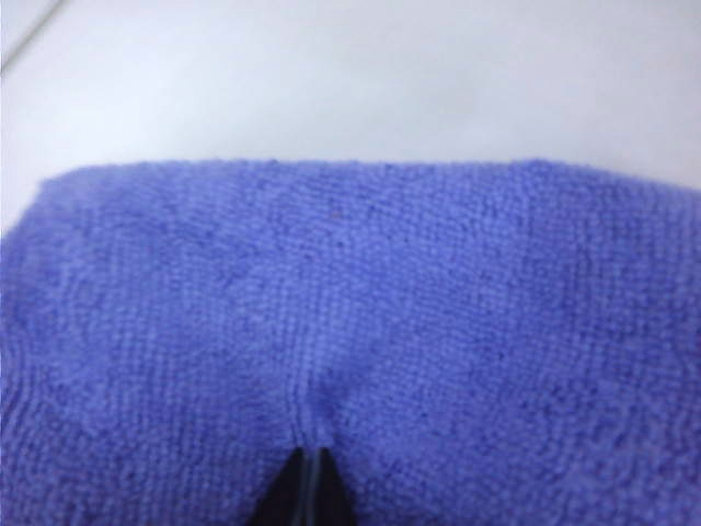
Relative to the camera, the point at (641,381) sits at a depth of 4.0 in.
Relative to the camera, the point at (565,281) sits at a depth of 4.3 in.
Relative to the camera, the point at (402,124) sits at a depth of 5.3 in.
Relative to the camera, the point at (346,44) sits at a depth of 5.7 in.
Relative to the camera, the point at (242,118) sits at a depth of 5.4 in.
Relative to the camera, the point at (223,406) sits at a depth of 4.0 in.
